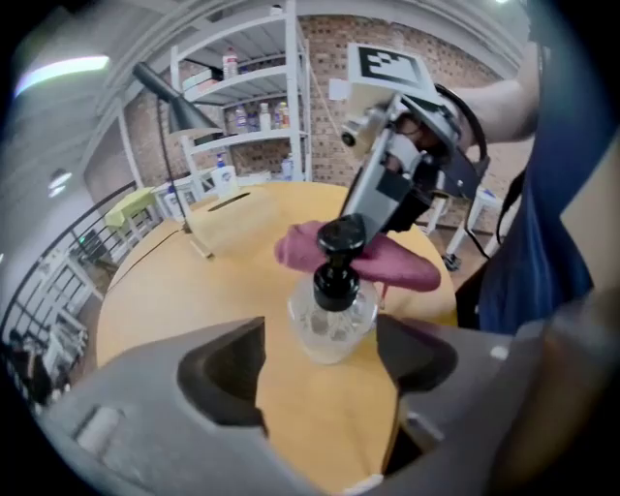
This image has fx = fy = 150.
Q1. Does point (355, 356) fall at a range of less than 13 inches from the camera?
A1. Yes.

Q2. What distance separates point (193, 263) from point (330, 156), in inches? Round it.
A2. 57 inches.

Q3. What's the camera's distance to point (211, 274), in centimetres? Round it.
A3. 25 centimetres.

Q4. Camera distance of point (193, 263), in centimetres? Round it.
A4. 27 centimetres.

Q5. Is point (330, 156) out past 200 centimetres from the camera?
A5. No.

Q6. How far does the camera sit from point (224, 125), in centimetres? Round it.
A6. 111 centimetres.

